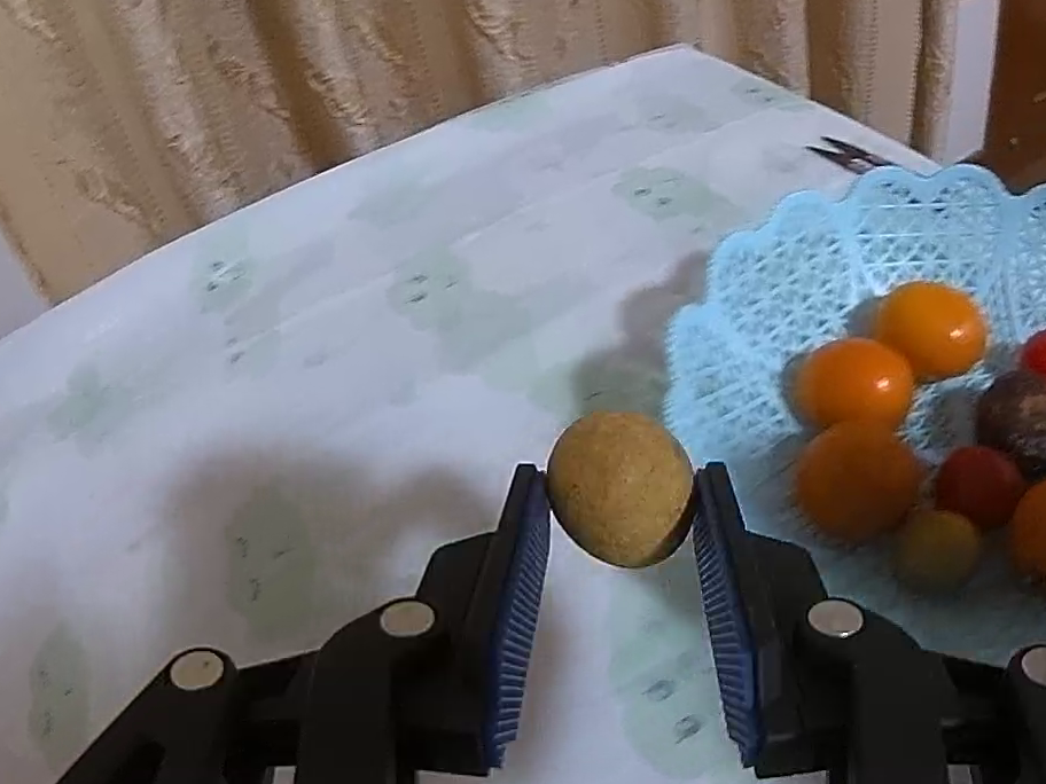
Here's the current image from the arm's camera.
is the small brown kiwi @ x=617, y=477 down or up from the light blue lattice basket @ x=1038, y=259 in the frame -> down
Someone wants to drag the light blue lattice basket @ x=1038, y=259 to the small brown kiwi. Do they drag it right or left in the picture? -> left
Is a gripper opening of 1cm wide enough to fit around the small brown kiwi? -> nope
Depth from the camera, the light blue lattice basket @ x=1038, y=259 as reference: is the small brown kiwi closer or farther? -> closer
